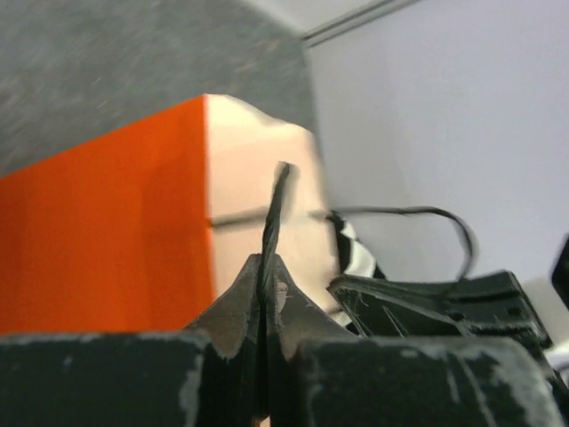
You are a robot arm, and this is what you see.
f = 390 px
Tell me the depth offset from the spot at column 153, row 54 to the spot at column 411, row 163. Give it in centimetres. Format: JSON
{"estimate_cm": 29.0}
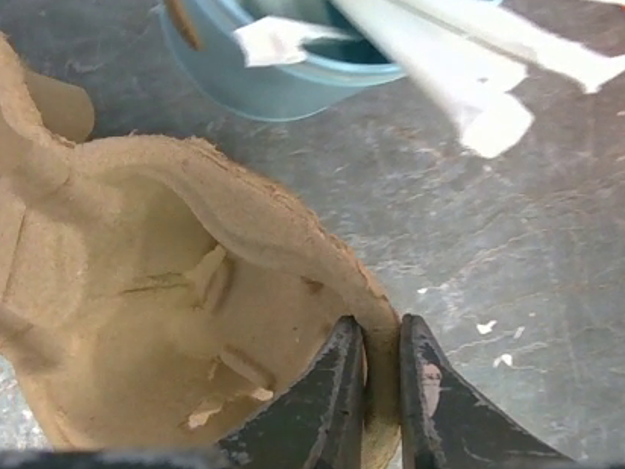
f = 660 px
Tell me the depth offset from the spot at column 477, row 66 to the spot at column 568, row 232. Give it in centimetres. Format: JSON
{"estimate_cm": 21.9}
